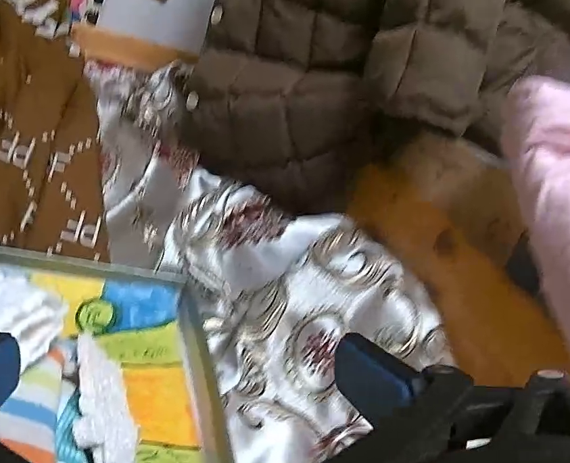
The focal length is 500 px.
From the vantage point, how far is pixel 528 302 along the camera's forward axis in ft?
1.16

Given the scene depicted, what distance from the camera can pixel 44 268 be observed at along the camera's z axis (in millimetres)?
354

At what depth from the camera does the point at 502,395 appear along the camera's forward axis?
0.09m

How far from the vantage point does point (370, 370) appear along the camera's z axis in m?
0.11

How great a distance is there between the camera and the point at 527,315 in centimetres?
34.9

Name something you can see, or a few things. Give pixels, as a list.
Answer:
- striped cloth [24,420]

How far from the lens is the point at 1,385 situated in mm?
102

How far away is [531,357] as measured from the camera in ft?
1.08

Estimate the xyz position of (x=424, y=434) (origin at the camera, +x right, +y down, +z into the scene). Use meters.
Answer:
(0.023, 0.031, 0.073)

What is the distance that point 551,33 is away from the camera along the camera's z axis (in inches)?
22.08
